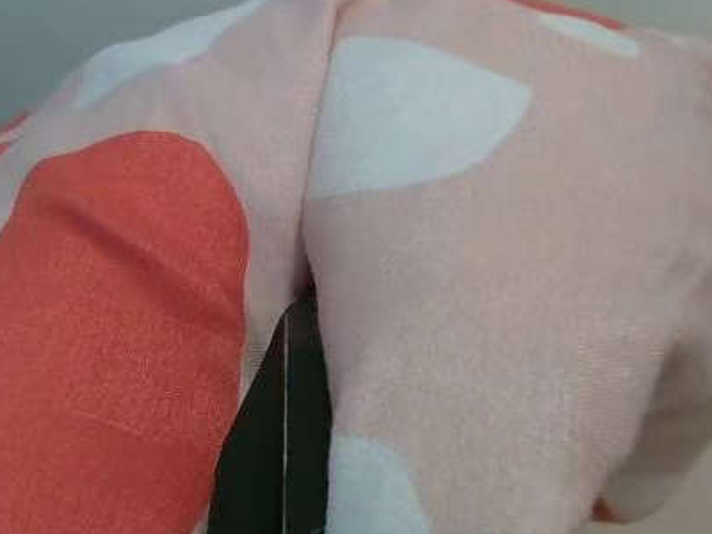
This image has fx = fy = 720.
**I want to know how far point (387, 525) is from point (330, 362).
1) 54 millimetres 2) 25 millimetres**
2

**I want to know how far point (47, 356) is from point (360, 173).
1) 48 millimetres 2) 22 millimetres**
1

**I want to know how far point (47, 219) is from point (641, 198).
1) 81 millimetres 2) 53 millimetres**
1

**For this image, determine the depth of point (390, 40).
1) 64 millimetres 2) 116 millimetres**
2

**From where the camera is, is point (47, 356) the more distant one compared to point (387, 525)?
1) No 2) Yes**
2

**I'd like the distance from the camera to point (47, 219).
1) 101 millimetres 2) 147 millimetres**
1

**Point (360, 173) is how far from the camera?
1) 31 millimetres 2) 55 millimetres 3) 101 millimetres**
3

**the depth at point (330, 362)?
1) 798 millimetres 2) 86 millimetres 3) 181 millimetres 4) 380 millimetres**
2

